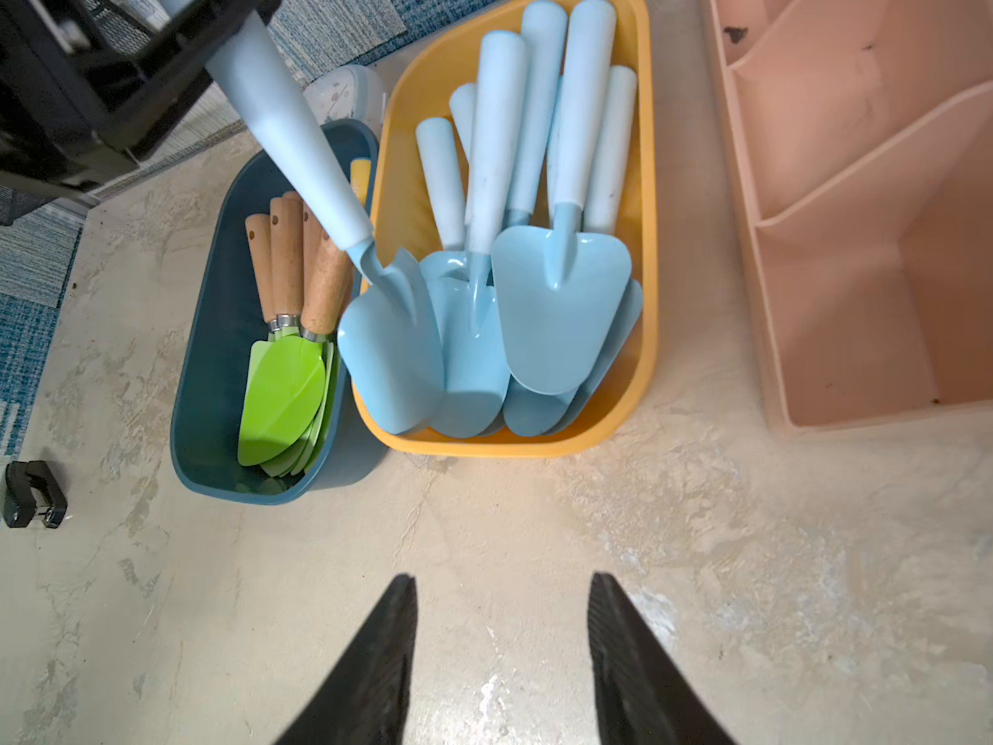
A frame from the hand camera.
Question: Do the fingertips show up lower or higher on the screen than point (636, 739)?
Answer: In the image, the fingertips appear higher than point (636, 739).

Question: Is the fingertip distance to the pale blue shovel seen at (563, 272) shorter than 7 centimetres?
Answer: no

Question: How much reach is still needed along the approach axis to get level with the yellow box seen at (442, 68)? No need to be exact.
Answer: 27 centimetres forward.

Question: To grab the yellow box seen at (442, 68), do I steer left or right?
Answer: Confirmed: left.

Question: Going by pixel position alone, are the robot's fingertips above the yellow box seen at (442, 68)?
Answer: No.

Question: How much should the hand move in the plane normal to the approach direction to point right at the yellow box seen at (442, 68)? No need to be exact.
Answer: It's 4 centimetres left and 13 centimetres up in the gripper's frame.

